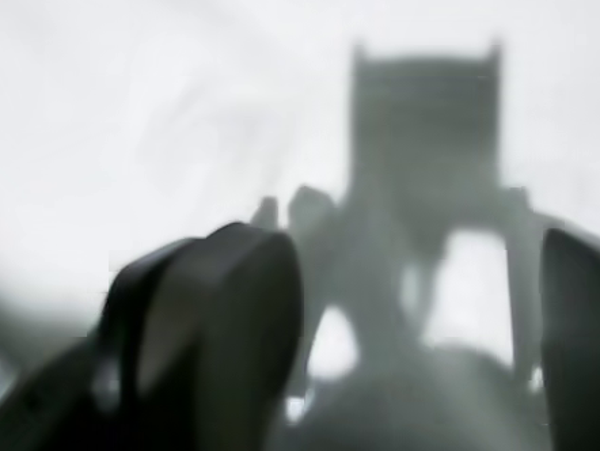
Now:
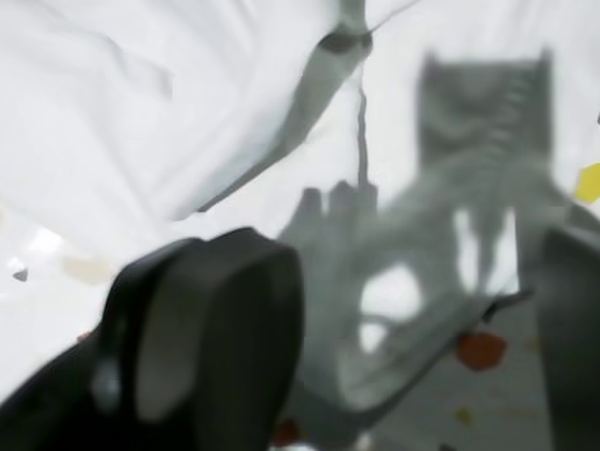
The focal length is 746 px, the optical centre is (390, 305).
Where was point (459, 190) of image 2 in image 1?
moved
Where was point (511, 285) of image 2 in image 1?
out of view
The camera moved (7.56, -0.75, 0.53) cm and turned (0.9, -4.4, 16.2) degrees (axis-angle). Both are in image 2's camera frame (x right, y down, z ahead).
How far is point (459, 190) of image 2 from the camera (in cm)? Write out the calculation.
In image 1: it moved, so can't triangulate
Estimated depth ≈ 22.8 cm
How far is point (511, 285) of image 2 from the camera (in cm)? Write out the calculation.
In image 1: out of view, so can't triangulate
Estimated depth ≈ 23.5 cm
